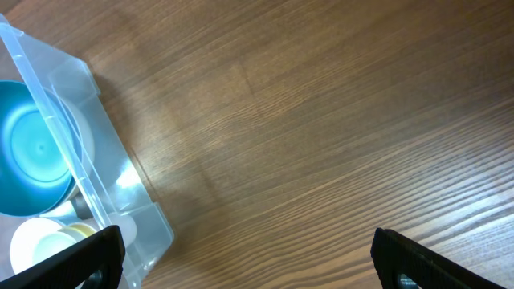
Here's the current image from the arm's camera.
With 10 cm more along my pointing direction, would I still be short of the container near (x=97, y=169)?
yes

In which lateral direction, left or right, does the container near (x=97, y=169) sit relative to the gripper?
left

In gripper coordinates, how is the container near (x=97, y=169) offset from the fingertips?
left: 20.1 cm, down: 9.5 cm, forward: 21.2 cm

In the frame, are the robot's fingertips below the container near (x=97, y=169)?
yes

